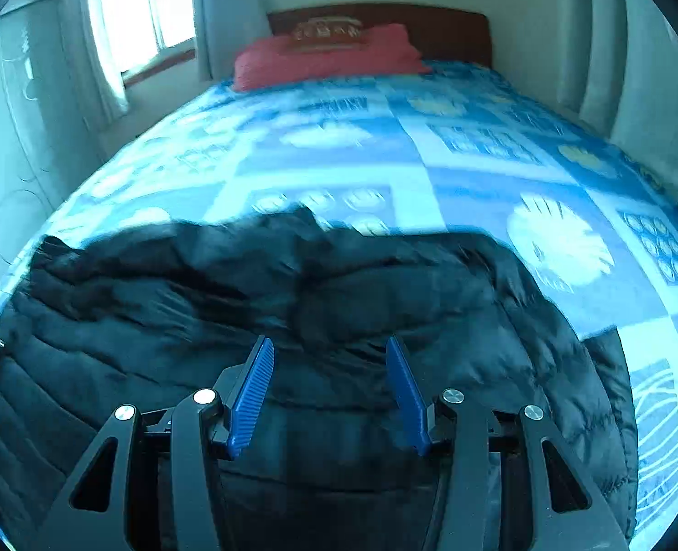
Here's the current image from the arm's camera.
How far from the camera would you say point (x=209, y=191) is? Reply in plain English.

Point (x=209, y=191) is at a depth of 313 millimetres.

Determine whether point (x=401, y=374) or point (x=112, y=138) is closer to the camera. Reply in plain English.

Between point (x=401, y=374) and point (x=112, y=138), the lens is nearest to point (x=401, y=374).

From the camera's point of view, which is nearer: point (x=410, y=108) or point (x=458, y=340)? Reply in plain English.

Between point (x=410, y=108) and point (x=458, y=340), the one closer to the camera is point (x=458, y=340).

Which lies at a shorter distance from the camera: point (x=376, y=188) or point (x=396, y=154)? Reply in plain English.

Of point (x=376, y=188) and point (x=396, y=154), the camera is closer to point (x=376, y=188).

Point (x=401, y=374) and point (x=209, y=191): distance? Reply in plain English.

Point (x=401, y=374) and point (x=209, y=191) are 318 millimetres apart.

